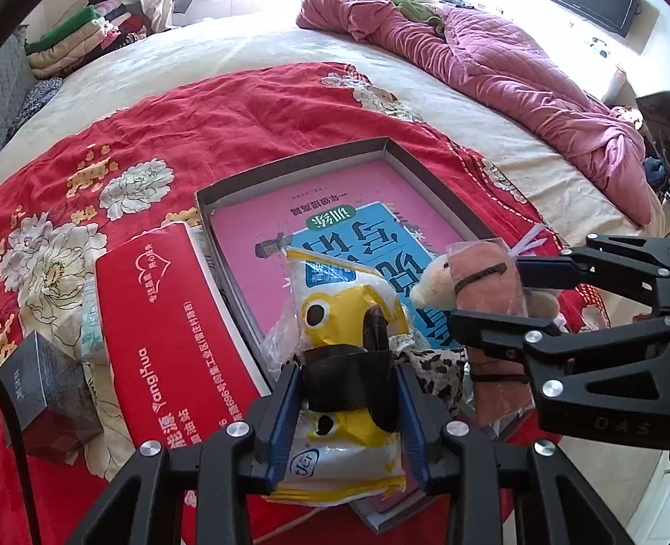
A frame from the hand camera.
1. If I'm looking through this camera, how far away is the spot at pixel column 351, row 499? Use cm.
8.9
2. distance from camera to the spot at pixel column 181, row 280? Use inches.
5.8
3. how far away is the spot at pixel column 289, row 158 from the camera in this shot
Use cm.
29.2
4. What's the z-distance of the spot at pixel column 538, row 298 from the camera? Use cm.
15.1
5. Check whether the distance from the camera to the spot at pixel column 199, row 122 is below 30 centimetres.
nope
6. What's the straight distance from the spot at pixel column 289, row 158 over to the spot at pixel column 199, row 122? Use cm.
22.2
